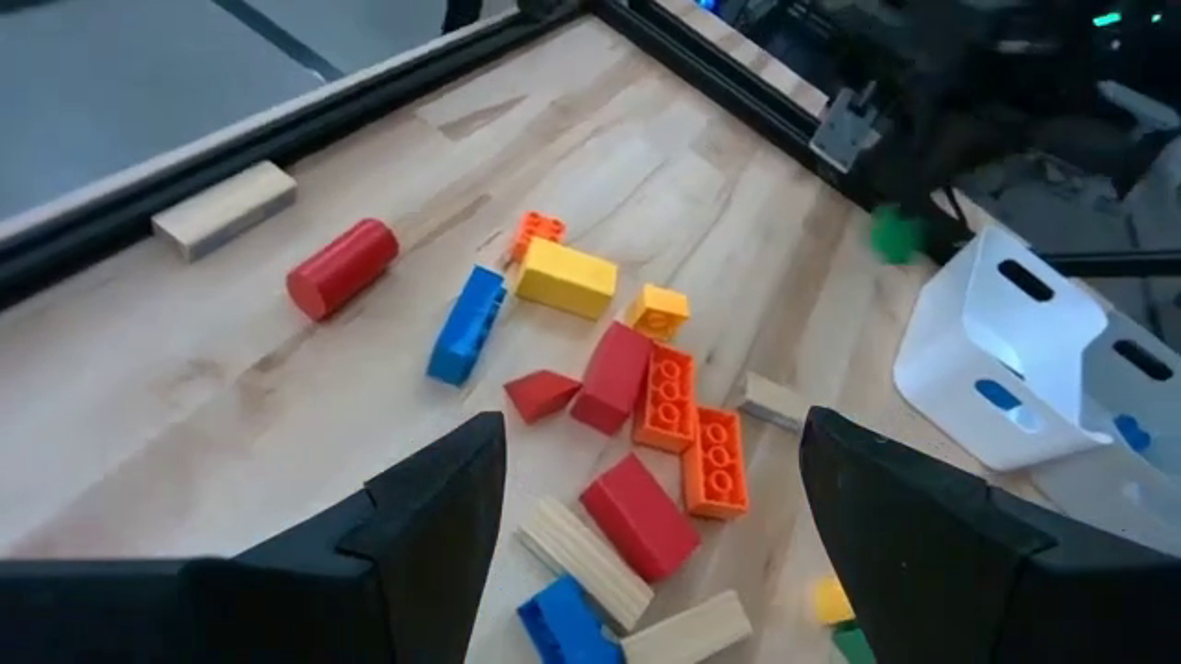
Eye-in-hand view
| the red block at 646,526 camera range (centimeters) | 31 |
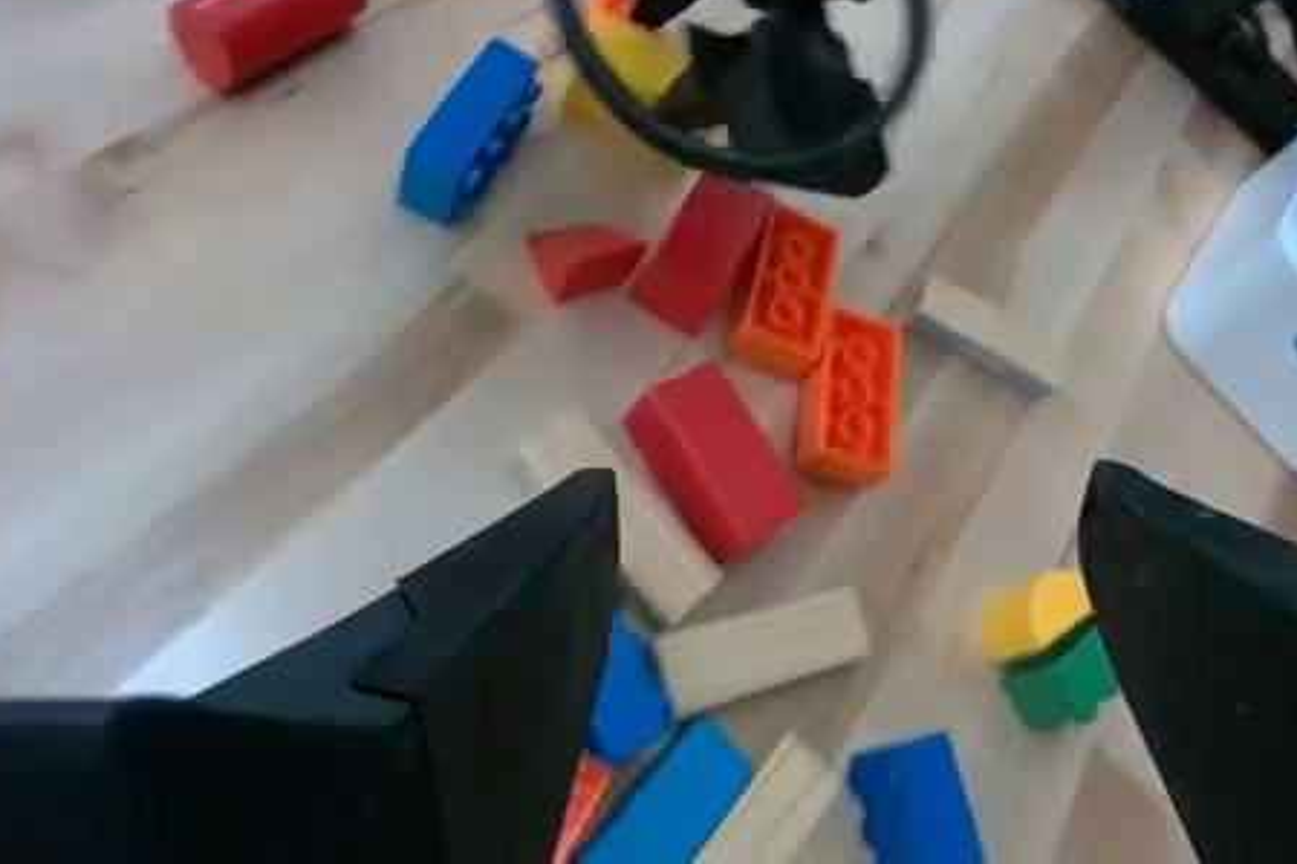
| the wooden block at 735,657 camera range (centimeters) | 30 |
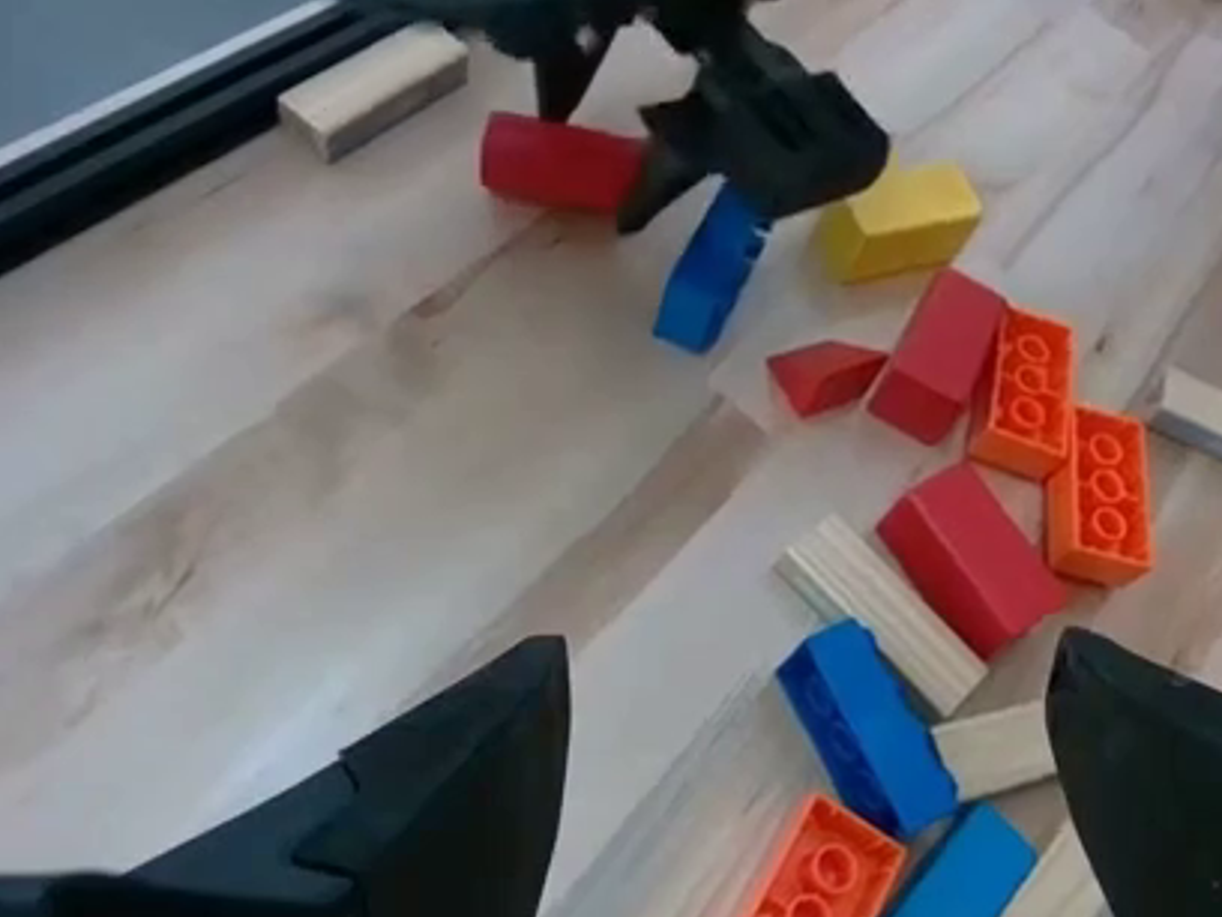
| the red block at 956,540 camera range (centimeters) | 33 |
